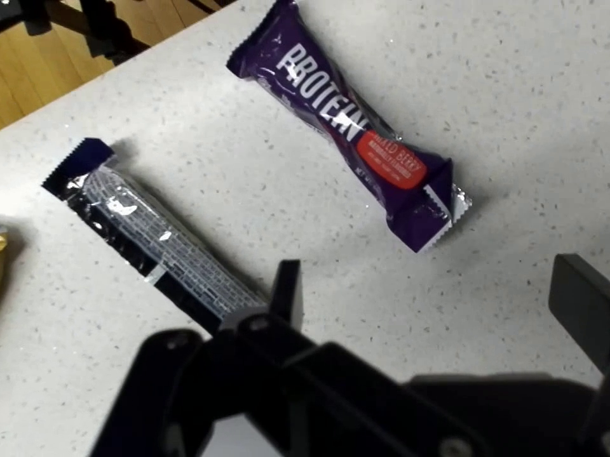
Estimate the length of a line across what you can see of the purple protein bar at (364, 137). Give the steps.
Actual size ≈ 14.5 cm
Opposite edges: (255, 29), (452, 225)
Size in pixels = √((452 - 255)² + (225 - 29)²) = 278 px
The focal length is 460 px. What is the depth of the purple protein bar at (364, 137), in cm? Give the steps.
Depth = focal length × actual size / size in pixels = 460 × 14.5 / 278 = 24.0 cm
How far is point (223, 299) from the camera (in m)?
0.263
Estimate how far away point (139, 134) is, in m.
0.269
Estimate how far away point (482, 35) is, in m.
0.249
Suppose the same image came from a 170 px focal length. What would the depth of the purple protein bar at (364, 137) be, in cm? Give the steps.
Depth = focal length × actual size / size in pixels = 170 × 14.5 / 278 = 8.9 cm
